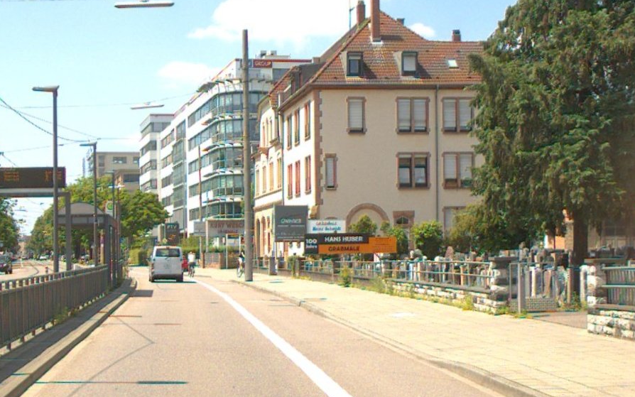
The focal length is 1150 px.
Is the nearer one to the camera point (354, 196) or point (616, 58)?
point (616, 58)

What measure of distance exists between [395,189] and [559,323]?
51.0m

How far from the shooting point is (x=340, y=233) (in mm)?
61952

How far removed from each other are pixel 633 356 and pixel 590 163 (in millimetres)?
17550

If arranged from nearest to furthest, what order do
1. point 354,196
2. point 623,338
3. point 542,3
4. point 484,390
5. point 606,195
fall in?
point 484,390
point 623,338
point 606,195
point 542,3
point 354,196

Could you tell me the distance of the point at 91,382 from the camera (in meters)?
13.1

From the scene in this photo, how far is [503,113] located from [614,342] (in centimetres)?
1582

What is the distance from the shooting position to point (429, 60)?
76626mm

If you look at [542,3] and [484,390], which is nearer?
[484,390]

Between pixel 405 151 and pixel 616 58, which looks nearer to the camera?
pixel 616 58

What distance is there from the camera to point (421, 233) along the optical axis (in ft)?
200

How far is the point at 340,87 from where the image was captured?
73111 millimetres

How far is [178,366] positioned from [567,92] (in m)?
20.3

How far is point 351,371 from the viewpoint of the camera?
49.4ft

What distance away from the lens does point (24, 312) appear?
57.1 ft

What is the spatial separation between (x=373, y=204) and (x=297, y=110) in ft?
29.5

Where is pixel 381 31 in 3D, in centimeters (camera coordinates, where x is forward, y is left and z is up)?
(7857, -425, 1071)

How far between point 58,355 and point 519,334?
28.2 ft

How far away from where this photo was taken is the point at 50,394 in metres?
11.8

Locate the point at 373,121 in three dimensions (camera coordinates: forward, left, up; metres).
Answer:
(73.32, -3.54, 4.61)

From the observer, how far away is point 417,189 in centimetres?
7384

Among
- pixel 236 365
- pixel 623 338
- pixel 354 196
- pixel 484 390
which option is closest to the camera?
pixel 484 390

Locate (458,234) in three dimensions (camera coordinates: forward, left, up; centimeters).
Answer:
(6010, -726, -175)
